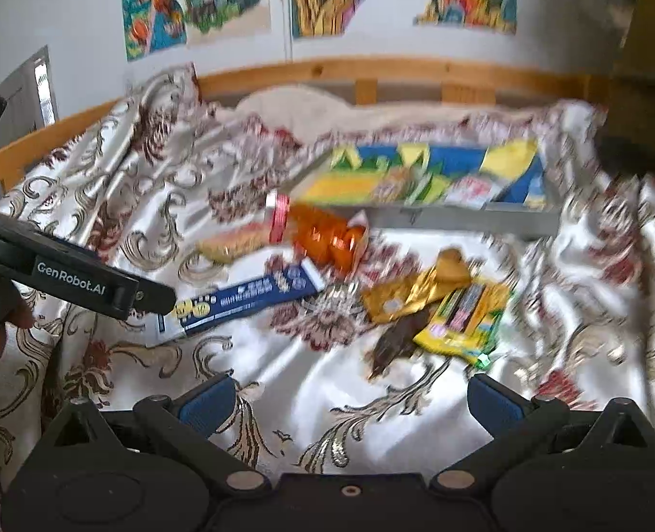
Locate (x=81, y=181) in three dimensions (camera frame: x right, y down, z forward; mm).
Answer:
(-396, -142, 469)

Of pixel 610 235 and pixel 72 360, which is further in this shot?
pixel 610 235

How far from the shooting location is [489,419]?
0.100 m

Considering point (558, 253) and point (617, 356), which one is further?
point (558, 253)

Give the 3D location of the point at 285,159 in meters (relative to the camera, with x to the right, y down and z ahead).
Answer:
(-0.078, -0.197, 0.641)

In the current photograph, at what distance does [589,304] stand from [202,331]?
347 millimetres

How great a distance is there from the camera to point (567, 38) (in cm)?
55.5

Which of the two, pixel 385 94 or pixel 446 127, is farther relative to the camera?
pixel 385 94

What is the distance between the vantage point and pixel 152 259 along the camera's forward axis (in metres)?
0.393

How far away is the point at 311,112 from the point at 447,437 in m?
0.700

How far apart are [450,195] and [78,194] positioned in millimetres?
517

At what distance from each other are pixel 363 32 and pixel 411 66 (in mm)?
154

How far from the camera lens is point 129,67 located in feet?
2.871

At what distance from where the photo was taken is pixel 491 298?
27.8 cm

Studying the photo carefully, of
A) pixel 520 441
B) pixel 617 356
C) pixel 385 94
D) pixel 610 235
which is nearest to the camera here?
pixel 520 441

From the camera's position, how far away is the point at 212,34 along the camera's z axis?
77.8 cm

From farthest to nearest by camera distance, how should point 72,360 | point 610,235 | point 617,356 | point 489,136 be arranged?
point 489,136
point 610,235
point 72,360
point 617,356

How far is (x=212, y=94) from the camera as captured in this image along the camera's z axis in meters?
0.811

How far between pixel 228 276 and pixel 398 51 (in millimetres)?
669

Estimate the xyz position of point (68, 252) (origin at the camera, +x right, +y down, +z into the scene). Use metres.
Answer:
(-0.124, -0.009, 0.139)

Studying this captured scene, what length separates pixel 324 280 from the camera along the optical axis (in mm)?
352

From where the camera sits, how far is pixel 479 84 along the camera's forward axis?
0.646 metres

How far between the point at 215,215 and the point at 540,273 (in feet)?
1.396
